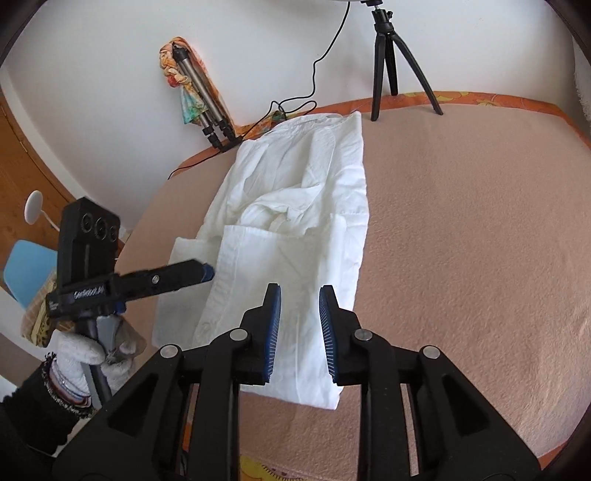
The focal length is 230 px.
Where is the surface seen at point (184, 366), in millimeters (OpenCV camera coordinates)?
(-38, 45, 60)

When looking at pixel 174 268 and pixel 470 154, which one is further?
pixel 470 154

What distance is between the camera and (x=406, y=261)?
0.606 feet

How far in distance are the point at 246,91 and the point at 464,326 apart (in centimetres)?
59.9

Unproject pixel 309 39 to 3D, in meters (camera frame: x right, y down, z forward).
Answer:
(0.024, -0.397, 0.340)

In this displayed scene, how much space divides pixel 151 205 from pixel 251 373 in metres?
0.69

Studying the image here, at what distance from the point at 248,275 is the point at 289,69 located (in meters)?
0.45

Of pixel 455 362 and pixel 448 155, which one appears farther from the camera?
pixel 448 155

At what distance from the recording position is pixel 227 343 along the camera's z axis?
0.230 ft

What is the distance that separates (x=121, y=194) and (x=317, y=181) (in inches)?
51.74

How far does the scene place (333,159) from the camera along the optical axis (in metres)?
0.28

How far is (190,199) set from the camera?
0.45m

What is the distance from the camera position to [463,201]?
19.2cm

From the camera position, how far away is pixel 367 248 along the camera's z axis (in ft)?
0.69

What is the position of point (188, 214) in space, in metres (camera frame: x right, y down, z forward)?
(-0.213, -0.036, 0.408)

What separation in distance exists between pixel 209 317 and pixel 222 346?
14.3 centimetres

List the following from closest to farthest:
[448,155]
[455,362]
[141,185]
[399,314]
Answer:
1. [455,362]
2. [399,314]
3. [448,155]
4. [141,185]

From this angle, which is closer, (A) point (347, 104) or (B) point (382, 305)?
(B) point (382, 305)

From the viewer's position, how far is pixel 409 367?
0.06 m

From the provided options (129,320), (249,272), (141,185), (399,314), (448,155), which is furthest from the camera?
(141,185)

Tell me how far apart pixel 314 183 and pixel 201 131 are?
1.707 ft

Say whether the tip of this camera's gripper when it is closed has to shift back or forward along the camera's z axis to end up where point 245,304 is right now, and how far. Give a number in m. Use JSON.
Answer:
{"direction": "forward", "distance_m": 0.061}

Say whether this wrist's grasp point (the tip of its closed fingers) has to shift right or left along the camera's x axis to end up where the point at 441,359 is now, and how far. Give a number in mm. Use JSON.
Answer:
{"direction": "right", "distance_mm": 48}

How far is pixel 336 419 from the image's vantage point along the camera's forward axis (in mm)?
127

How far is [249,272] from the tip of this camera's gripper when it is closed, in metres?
0.09

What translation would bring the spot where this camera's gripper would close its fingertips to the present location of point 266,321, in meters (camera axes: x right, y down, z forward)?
(-0.013, -0.002, -0.045)

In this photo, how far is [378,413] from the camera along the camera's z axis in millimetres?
41
